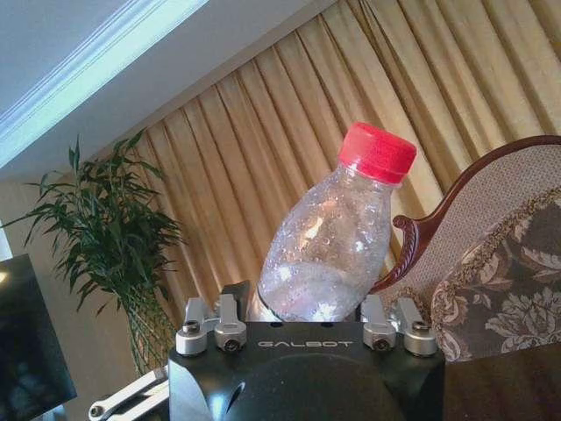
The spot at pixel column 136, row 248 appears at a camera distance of 200 cm.
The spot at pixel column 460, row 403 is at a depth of 39 cm.
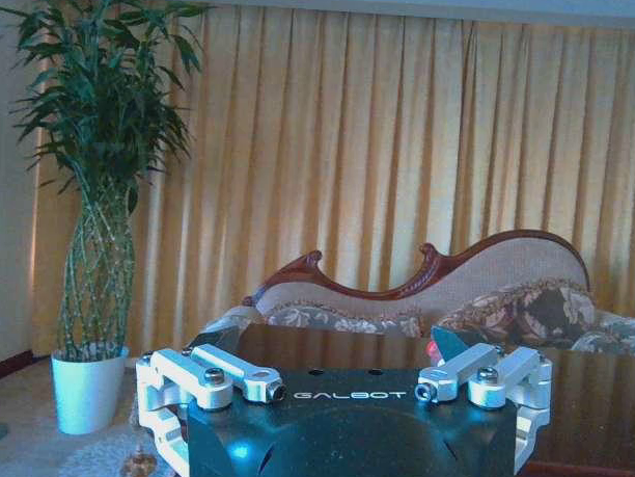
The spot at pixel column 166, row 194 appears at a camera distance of 257 cm.
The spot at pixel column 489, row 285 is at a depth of 194 cm.
